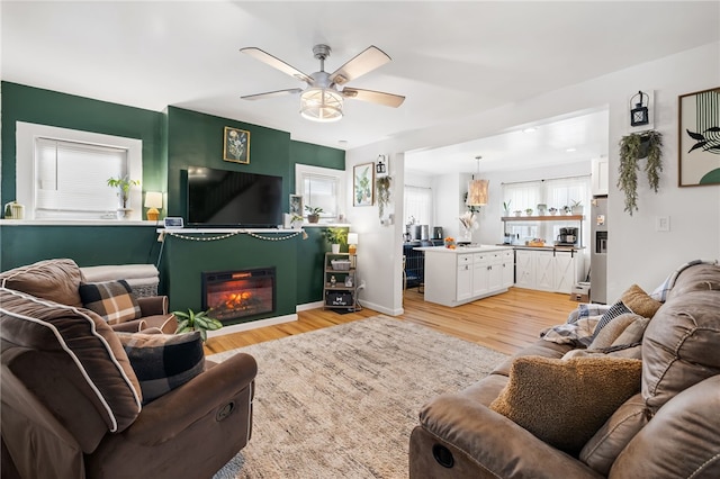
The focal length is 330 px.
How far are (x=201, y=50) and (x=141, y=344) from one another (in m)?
2.21

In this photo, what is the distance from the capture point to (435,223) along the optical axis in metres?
8.49

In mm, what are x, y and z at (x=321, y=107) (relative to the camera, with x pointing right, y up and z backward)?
(-285, 971, -2389)

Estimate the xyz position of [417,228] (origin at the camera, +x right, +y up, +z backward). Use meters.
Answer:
(1.34, 0.25, -7.52)

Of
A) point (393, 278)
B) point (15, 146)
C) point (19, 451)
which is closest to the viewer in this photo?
point (19, 451)

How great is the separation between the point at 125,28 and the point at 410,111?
263 cm

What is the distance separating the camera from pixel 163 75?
9.43 ft

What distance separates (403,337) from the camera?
375cm

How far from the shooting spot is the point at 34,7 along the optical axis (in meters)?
1.99

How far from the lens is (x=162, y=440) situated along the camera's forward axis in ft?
3.83

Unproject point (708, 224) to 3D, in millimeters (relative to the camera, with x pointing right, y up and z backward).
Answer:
(2524, 110, -2357)

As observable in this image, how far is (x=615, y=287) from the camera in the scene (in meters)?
2.78

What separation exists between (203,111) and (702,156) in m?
4.64

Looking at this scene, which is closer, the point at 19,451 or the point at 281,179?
the point at 19,451

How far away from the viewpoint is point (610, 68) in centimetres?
267

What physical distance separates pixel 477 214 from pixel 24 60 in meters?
7.92

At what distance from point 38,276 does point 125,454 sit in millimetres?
1370

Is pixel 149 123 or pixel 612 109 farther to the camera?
pixel 149 123

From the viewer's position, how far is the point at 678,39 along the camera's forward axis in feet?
7.47

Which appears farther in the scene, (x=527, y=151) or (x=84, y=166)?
(x=527, y=151)

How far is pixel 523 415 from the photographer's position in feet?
3.38

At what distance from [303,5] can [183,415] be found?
220cm

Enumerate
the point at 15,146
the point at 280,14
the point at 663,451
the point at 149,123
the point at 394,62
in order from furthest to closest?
the point at 149,123 → the point at 15,146 → the point at 394,62 → the point at 280,14 → the point at 663,451
